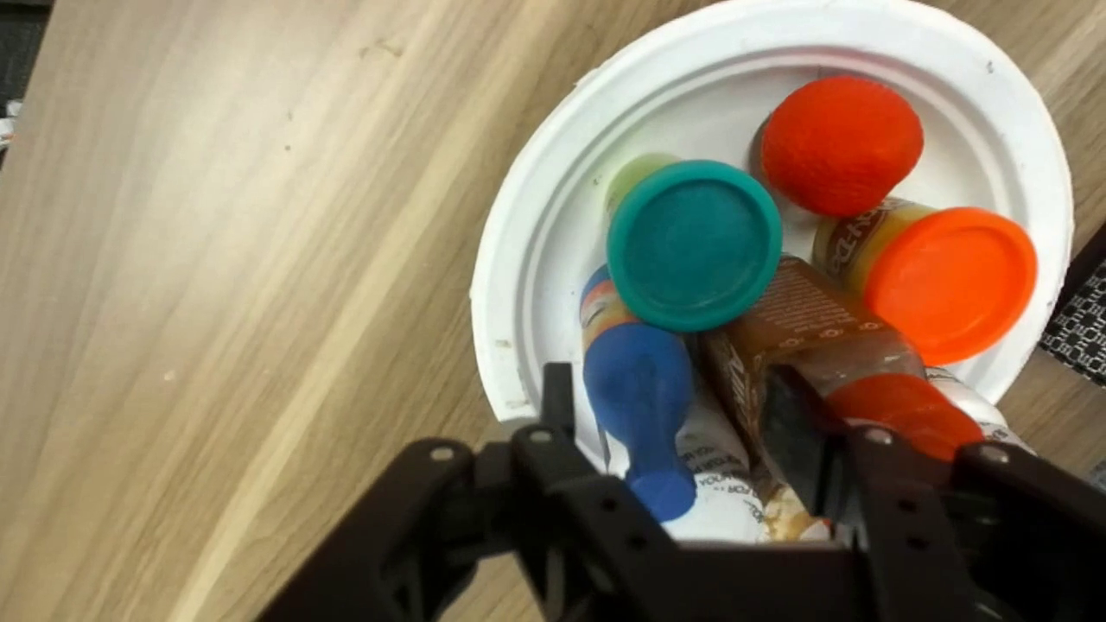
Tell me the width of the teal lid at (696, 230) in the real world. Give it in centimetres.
5.0
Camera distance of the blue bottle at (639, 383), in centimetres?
17.8
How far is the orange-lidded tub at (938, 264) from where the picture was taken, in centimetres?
19.3
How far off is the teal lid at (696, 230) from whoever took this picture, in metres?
0.183
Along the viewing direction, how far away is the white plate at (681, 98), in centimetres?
20.7
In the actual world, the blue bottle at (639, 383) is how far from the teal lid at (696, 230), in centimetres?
4.7
